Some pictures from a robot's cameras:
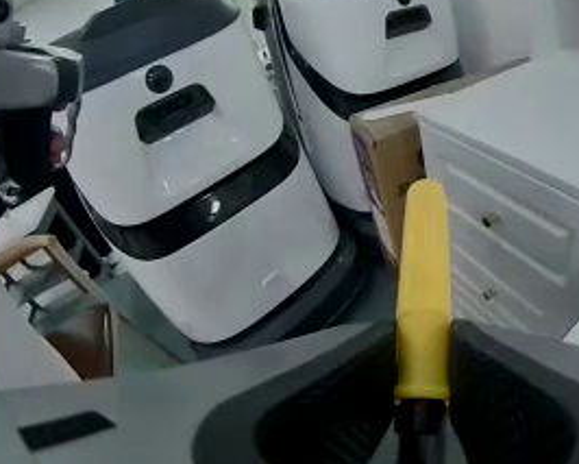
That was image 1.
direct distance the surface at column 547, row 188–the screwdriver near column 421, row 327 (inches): 13
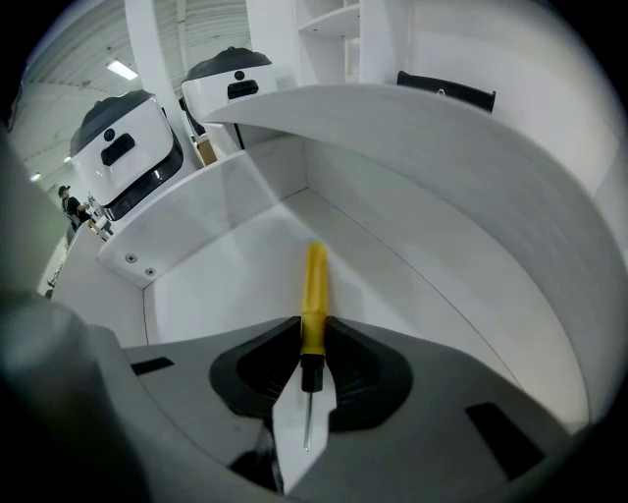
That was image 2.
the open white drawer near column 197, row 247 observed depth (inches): 6
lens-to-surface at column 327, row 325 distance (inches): 4
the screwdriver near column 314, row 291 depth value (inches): 5
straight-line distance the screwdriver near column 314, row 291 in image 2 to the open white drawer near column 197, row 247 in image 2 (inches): 6
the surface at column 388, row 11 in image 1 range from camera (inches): 28
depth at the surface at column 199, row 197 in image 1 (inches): 29
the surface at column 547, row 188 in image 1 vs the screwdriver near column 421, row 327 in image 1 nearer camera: screwdriver near column 421, row 327 in image 1
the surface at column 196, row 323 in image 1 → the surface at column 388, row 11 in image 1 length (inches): 37
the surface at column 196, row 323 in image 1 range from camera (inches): 36
